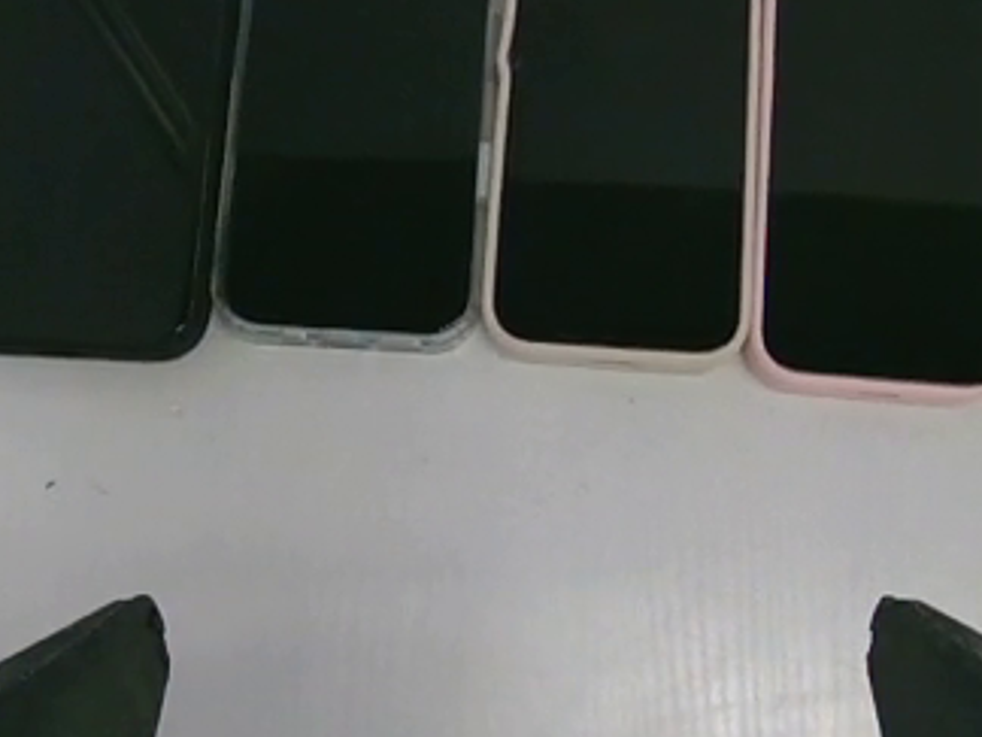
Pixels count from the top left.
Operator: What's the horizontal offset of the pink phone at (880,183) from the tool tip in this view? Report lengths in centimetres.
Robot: 10.4 centimeters right
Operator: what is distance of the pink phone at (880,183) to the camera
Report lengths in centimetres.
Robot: 34.5 centimeters
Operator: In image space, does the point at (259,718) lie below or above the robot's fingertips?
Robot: below
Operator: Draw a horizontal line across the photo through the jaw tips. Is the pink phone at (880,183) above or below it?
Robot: above
